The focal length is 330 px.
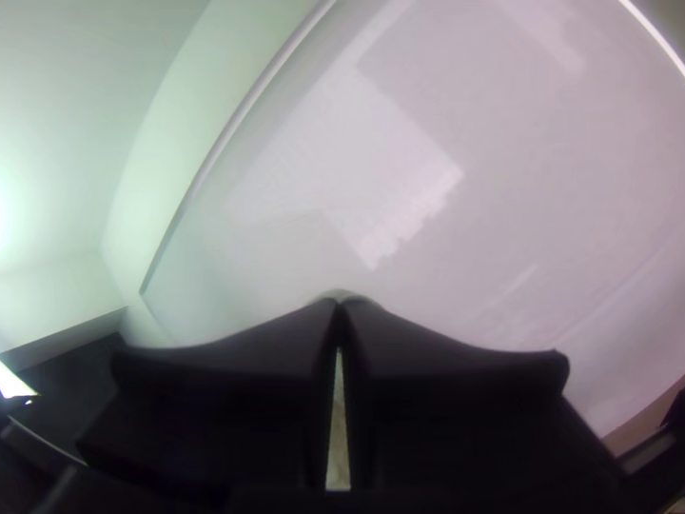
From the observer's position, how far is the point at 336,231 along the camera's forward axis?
0.75 m

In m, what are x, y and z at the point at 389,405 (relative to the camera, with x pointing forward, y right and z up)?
(0.039, 0.006, -0.019)

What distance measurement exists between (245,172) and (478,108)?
59.5 cm

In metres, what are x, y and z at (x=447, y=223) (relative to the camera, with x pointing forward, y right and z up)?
(0.650, 0.217, 0.067)

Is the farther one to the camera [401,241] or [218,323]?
[218,323]

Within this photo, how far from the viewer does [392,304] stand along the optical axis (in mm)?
743

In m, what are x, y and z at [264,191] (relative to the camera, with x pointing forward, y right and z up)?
(0.810, -0.202, 0.165)

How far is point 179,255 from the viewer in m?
1.00

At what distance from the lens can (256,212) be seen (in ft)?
2.73

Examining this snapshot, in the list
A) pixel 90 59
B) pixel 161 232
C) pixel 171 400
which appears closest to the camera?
pixel 171 400

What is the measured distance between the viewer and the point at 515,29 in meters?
0.48

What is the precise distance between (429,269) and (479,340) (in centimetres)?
20.5

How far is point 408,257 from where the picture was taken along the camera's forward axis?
2.298ft

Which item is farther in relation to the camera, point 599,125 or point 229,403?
point 599,125

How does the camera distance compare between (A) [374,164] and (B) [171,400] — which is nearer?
(B) [171,400]

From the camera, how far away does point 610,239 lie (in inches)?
20.16

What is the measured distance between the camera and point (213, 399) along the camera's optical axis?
39mm

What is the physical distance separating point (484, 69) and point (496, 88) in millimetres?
45

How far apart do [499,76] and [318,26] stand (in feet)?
1.46

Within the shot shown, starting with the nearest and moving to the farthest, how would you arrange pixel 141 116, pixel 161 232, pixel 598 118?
pixel 598 118, pixel 141 116, pixel 161 232

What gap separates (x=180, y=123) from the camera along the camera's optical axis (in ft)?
2.88

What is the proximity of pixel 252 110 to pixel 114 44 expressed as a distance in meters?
0.47

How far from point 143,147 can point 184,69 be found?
33.4 centimetres
